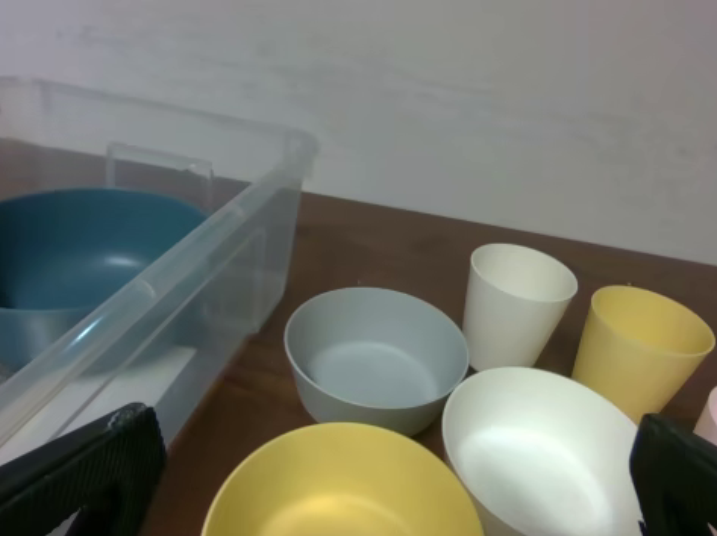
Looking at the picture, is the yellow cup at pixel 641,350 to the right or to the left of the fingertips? Right.
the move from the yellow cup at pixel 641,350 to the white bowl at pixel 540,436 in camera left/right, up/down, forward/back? 52 millimeters left, 60 millimeters down and 27 millimeters forward.
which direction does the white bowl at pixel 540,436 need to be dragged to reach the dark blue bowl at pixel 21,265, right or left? Left.
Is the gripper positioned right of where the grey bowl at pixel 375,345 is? Yes.
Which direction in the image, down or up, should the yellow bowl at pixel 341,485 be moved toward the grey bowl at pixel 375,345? Up.
